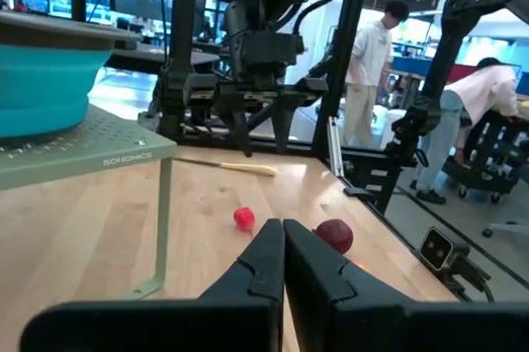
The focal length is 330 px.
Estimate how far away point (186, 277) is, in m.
0.349
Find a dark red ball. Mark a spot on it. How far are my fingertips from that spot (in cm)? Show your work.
Where the fingertips would meet: at (279, 230), depth ≈ 11.0 cm
Dark red ball: at (333, 231), depth ≈ 41.6 cm
Forward = object depth − fingertip depth = 41.6 − 11.0 = 30.6 cm
Right of the fingertips ≈ 9.7 cm
Down from the fingertips ≈ 5.5 cm
Total distance = √(forward² + right² + down²) = √(30.6² + 9.7² + 5.5²) = 32.6 cm
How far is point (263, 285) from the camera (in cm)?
6.3
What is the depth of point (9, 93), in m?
0.185
